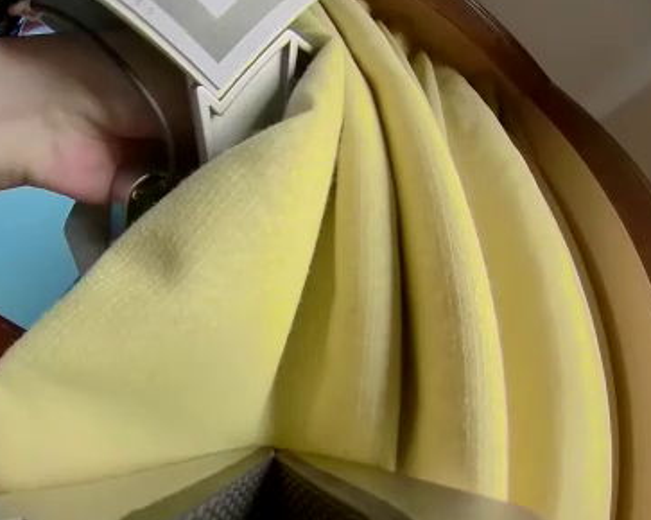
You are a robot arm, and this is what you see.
The point at (190, 372) lies at roughly 8.9 cm from the camera.
From the viewpoint of this photo, the point at (250, 463) is 8.0 cm away.
The point at (205, 339) appears at a camera distance of 9.3 cm.
